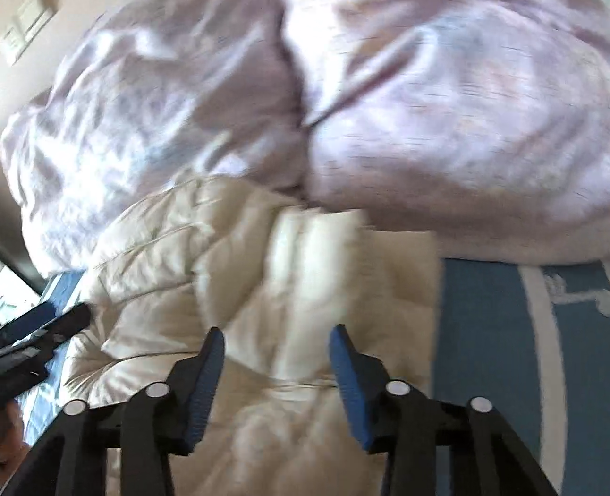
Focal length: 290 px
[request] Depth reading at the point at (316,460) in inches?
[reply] 4.3
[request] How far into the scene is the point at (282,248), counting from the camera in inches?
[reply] 7.2
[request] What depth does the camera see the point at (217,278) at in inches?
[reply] 7.2
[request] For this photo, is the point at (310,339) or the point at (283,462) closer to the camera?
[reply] point at (283,462)
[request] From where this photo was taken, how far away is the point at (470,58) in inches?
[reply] 6.0
